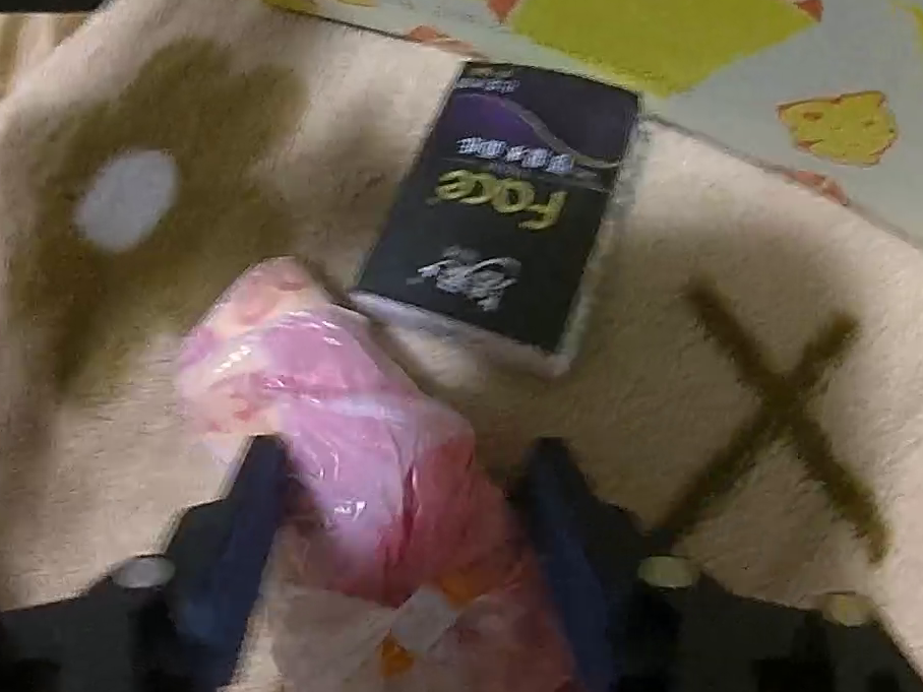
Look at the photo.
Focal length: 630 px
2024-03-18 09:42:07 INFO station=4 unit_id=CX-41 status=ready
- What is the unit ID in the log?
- CX-41
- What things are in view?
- A pink plastic-wrapped pack, a dark pack with yellow lettering, a cream cloth with brown designs, a patterned surface and a dark gripper.
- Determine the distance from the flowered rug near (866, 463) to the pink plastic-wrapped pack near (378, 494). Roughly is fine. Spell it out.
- ninety millimetres
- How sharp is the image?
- Somewhat blurry
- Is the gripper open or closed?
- Open
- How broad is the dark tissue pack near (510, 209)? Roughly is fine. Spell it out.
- forty millimetres
